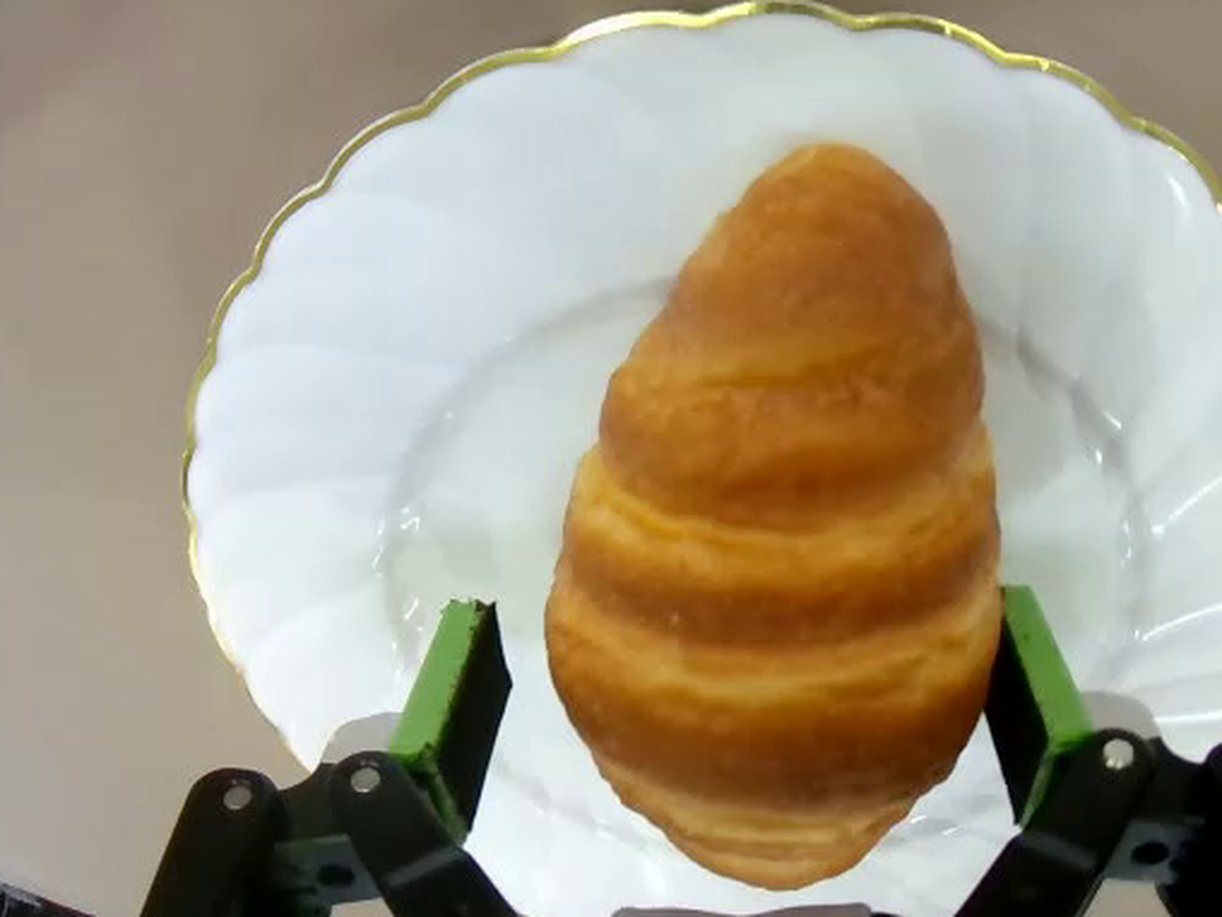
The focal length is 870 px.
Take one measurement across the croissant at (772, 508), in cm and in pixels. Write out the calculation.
Physical span ~ 6.0 cm
Edge pixels: (577, 468), (998, 556)
Span in pixels = sqrt((998 - 577)**2 + (556 - 468)**2) = 430 px
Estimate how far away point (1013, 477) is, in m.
0.135
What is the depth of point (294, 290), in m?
0.123
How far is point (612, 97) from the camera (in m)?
0.108
